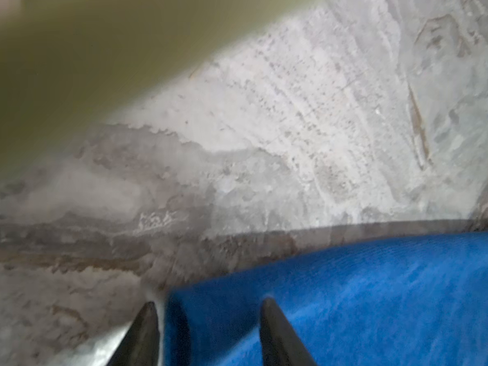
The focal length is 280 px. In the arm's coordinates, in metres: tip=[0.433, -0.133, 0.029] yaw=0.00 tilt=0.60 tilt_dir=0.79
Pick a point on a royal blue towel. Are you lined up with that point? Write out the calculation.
Royal blue towel: pixel (398, 308)
Where the gripper would land if lowered straight down: (206, 316)
Offset right in the picture ≈ 0.128 m
Offset up in the picture ≈ -0.035 m (measured in the arm's xy plane; from this camera angle, the point appears above the landing spot)
Picture right, in the arm's axes = (cos(yaw), sin(yaw)) = (cos(0.00), sin(0.00)) = (1.000, 0.000)
Picture up, in the arm's axes = (-sin(yaw), cos(yaw)) = (0.000, 1.000)
Move = offset right × picture right + offset up × picture up = 0.128 × (1.000, 0.000) + (-0.035) × (0.000, 1.000) = (0.128, -0.035) m
Target = tip + move = (0.433, -0.133) + (0.128, -0.035) = (0.561, -0.168) m
Length of the move = √(0.128² + (-0.035)²) = 0.133 m
Lined up (within 0.02 m)? 0.133 ≥ 0.02, so no
